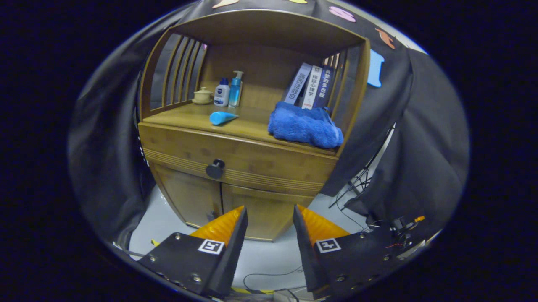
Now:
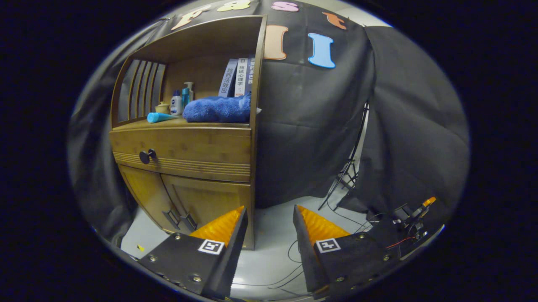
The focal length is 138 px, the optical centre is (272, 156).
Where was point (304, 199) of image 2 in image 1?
[318, 196]
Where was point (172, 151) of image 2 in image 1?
[252, 166]
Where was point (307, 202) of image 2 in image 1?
[318, 200]
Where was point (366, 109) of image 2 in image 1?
[392, 127]
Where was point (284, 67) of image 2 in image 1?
hidden
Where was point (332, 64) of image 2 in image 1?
[379, 84]
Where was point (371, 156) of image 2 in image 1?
[385, 169]
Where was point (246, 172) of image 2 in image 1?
[318, 188]
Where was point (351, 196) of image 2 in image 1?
[357, 199]
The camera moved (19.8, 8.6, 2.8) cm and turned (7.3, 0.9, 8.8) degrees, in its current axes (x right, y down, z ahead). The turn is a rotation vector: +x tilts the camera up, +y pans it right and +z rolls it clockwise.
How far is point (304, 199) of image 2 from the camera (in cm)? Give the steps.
Same point in image 1: (318, 196)
Lens distortion: too large to triangulate
Estimated depth: about 109.1 cm
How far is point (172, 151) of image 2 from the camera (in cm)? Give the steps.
Same point in image 1: (252, 166)
Lens distortion: too large to triangulate
Estimated depth: about 27.2 cm
